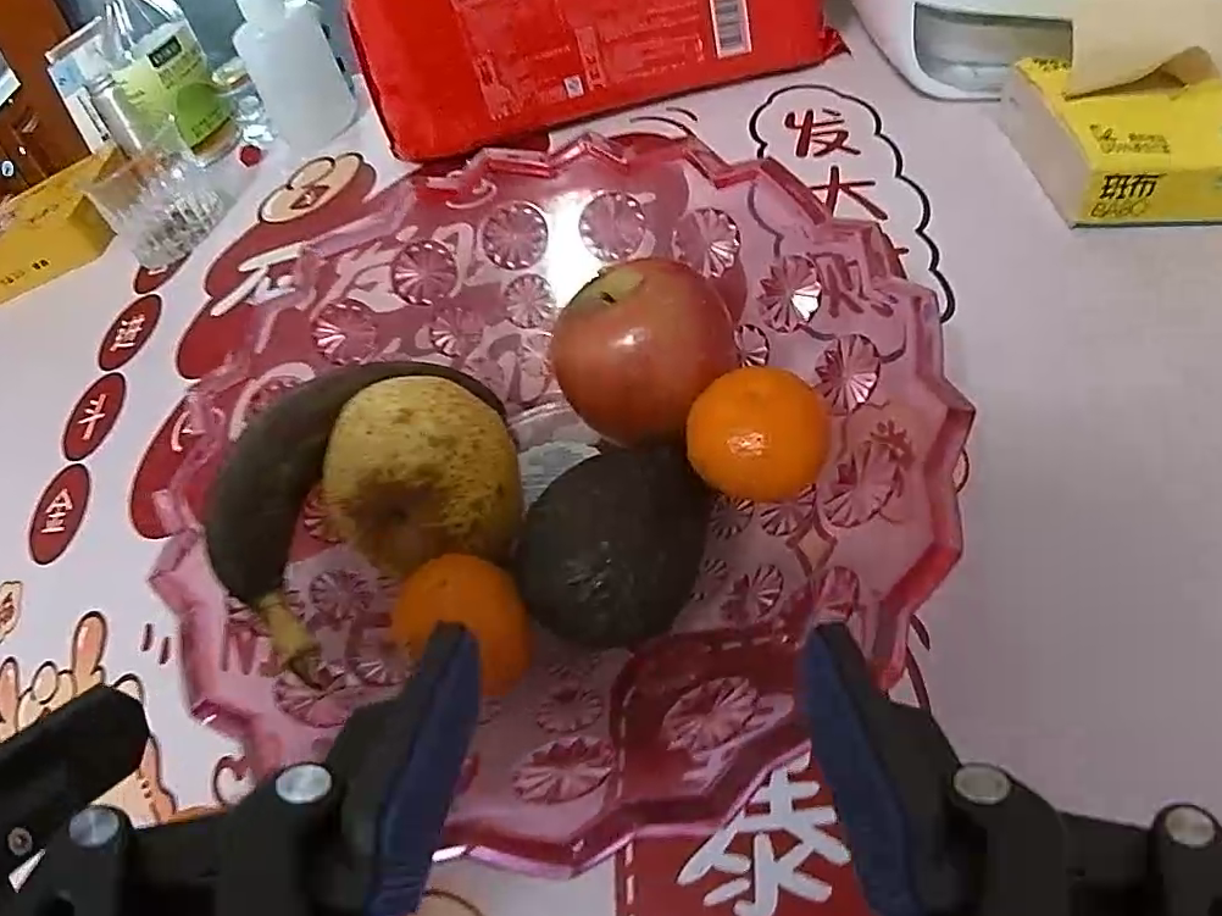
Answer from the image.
The distance from the camera to the yellowish fruit at [423, 477] is 222 mm.
From the look of it, the orange at [761, 427] is 223 mm from the camera.
The breadth of the orange at [761, 427] is about 44 mm.
In this image, the depth of the yellow tissue box at [1148, 153] is roughly 282 mm.
